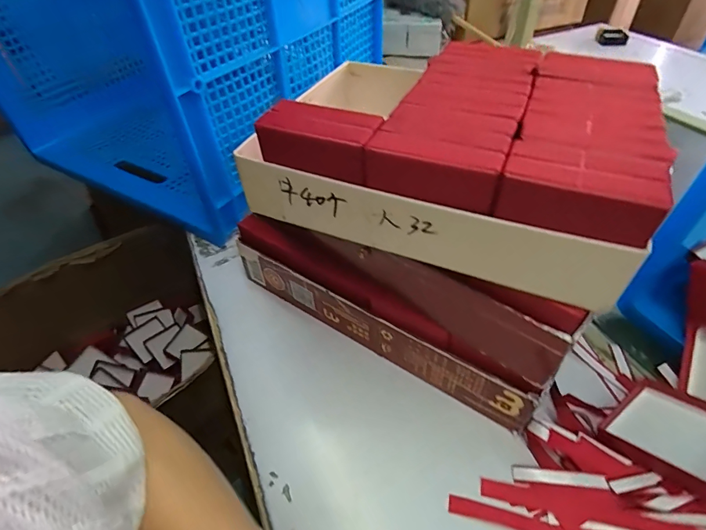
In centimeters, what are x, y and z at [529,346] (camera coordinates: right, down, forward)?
(14.3, 6.6, 32.4)

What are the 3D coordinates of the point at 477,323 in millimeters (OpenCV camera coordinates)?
(110, 52, 352)

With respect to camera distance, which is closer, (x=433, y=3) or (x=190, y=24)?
(x=190, y=24)

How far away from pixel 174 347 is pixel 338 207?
2.795 feet

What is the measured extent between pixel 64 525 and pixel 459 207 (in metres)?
0.272

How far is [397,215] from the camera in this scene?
0.297 metres

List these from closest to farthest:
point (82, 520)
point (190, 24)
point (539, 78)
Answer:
point (82, 520) → point (539, 78) → point (190, 24)

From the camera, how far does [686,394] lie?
15.97 inches

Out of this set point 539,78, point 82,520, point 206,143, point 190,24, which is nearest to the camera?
point 82,520

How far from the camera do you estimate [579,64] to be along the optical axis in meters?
0.348

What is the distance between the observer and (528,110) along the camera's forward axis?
0.297 metres

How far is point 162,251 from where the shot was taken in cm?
107.2

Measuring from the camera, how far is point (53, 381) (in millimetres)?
260

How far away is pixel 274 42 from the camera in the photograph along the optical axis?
556 millimetres

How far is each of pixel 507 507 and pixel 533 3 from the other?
127.9cm

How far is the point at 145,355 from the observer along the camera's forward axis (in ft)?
3.309

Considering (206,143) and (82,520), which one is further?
(206,143)

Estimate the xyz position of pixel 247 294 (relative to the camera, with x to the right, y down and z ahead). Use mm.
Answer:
(-145, 41, 546)

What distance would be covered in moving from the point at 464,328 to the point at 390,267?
9.0cm

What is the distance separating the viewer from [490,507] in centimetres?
36.6

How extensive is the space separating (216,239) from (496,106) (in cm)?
46.8

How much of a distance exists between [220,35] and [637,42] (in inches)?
51.21

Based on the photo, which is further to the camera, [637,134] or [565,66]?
[565,66]
